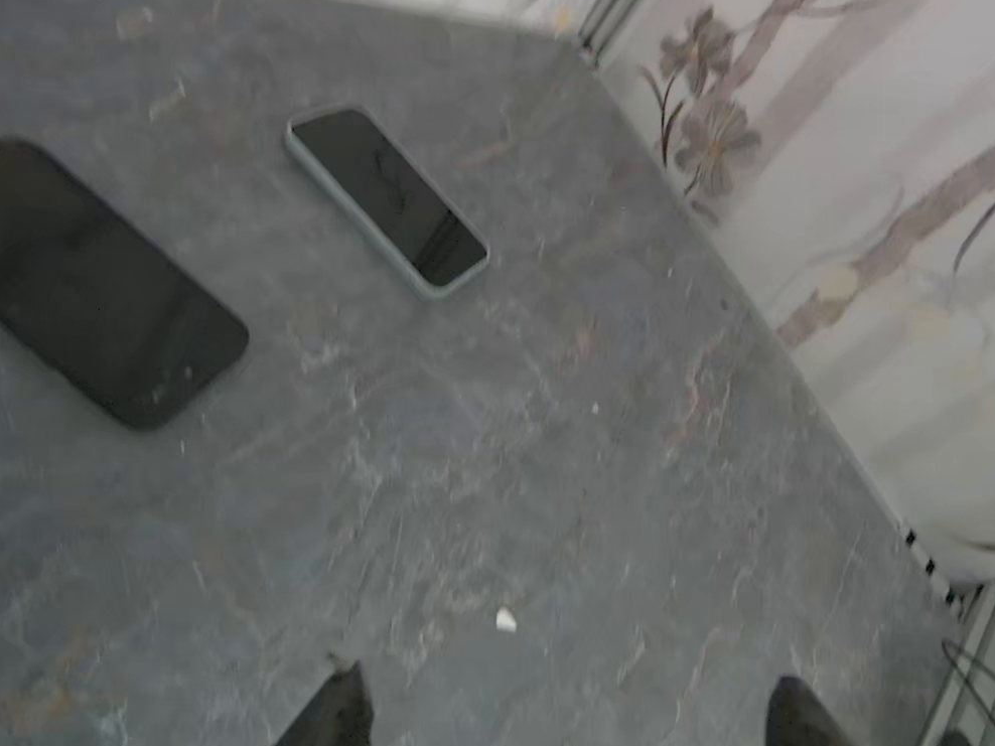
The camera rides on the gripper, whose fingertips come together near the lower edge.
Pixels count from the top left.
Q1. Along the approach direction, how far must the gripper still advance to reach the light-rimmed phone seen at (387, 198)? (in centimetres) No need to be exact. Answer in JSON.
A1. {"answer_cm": 39}

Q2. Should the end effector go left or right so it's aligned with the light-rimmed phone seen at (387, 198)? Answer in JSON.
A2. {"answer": "left"}

